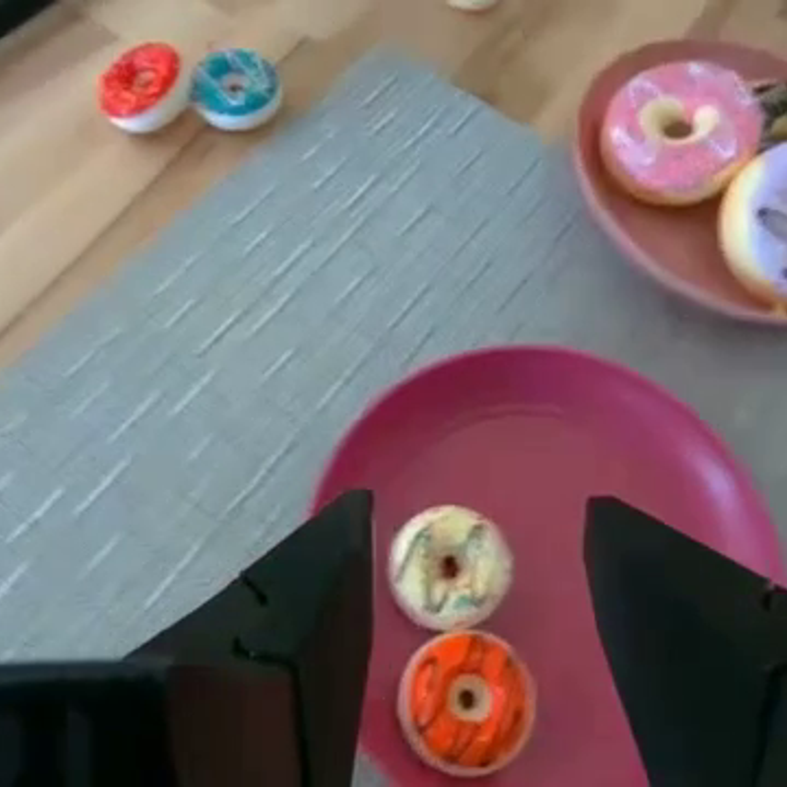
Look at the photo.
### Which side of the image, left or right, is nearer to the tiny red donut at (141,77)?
left

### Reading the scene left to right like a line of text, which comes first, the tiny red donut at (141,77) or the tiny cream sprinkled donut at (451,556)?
the tiny red donut

